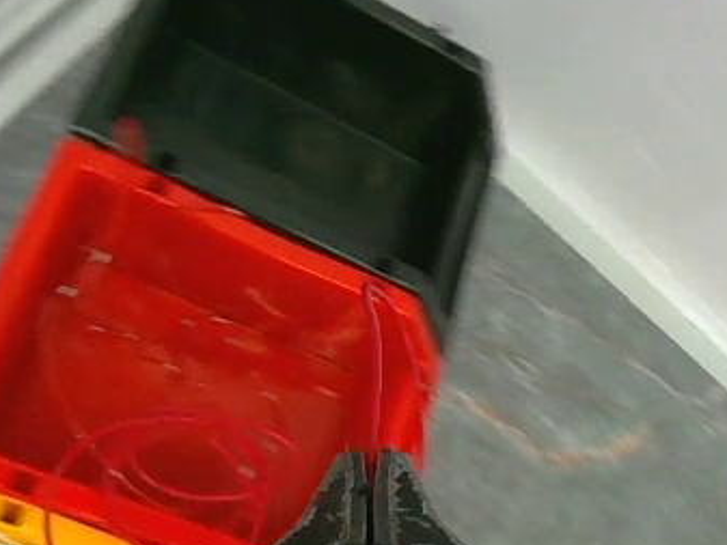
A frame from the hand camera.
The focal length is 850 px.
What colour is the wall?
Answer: White or light grey
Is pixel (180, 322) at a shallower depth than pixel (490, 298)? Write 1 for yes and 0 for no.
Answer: 1
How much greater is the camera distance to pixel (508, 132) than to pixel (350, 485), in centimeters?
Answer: 35.7 cm
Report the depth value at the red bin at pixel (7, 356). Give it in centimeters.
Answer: 29.3 cm
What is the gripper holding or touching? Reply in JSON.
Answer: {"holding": "thin red or pink cord"}
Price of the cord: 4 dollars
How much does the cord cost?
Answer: The cord costs 4 dollars.
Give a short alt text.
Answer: A gripper holds a thin reddish cord over a red bin, with a dark bin beside it on a grey marbled surface.
